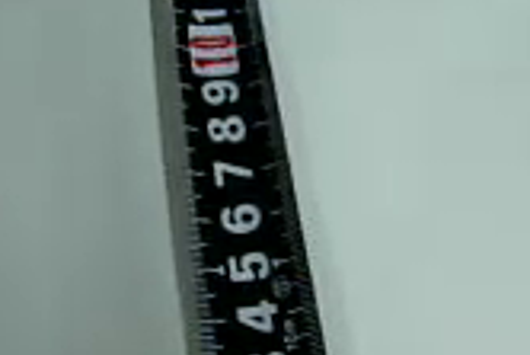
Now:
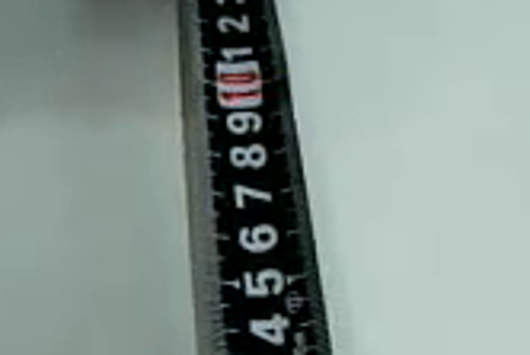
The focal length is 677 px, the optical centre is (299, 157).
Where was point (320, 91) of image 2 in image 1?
out of view
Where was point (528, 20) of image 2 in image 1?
out of view
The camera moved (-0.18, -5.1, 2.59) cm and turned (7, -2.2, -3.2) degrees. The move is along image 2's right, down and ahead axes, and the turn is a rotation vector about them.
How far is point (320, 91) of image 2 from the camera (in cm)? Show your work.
In image 1: out of view, so can't triangulate
Depth by eye ≈ 17.6 cm
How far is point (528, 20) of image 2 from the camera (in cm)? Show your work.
In image 1: out of view, so can't triangulate
Depth by eye ≈ 18.6 cm
